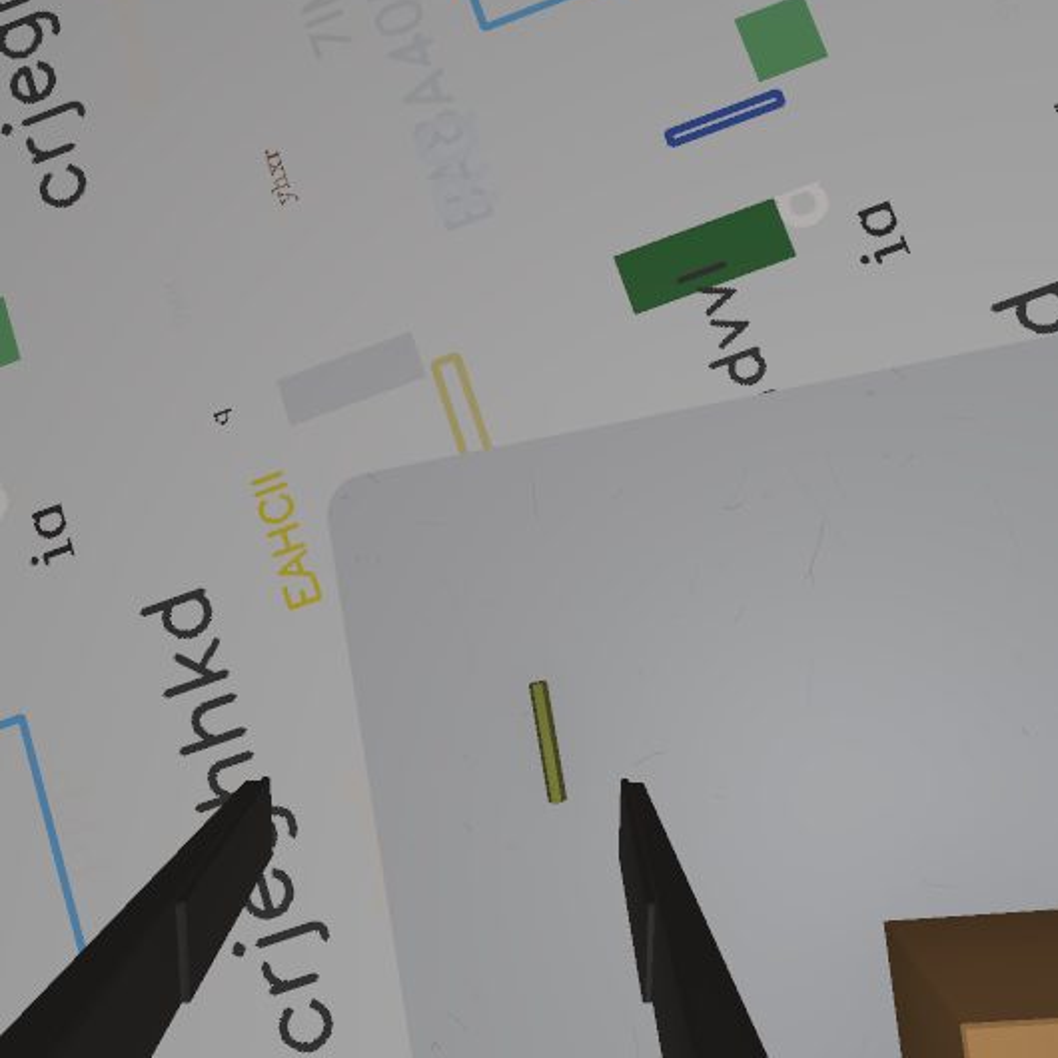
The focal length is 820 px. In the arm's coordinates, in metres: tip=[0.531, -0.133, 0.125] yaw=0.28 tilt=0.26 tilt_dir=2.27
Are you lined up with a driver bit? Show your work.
Driver bit: at (547, 741)
Where the gripper would land: (511, 730)
Error right in the image ≈ 0.011 m
Error up in the image ≈ -0.001 m
Image right, in the arm's axes = (cos(yaw), sin(yaw)) = (cos(0.28), sin(0.28)) = (0.961, 0.276)
Image up, in the arm's axes = (-sin(yaw), cos(yaw)) = (-0.276, 0.961)
Move = error right × image right + error up × image up = 0.011 × (0.961, 0.276) + (-0.001) × (-0.276, 0.961) = (0.011, 0.002) m
Target = tip + move = (0.531, -0.133) + (0.011, 0.002) = (0.542, -0.131) m
Length of the move = √(0.011² + 0.002²) = 0.011 m
Lined up (within 0.02 m)? 0.011 < 0.02, so yes
